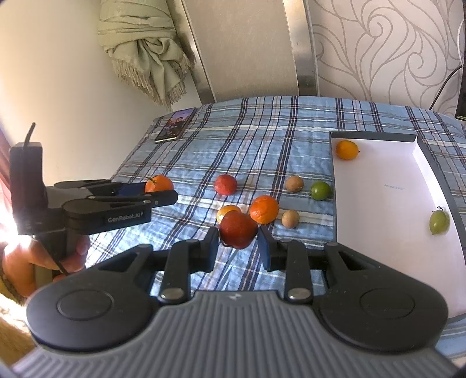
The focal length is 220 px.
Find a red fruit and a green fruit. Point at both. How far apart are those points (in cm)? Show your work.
Red fruit: at (238, 228), depth ≈ 13.6 cm
Green fruit: at (321, 190), depth ≈ 27.8 cm
Offset in the image plane ≈ 11.4 cm
Depth offset = 27.8 − 13.6 = 14.2 cm
Distance = √(offset in the image plane² + depth offset²) = √(11.4² + 14.2²) = 18.2 cm
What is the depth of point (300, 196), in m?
0.302
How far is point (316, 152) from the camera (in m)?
0.363
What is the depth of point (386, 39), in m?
0.386
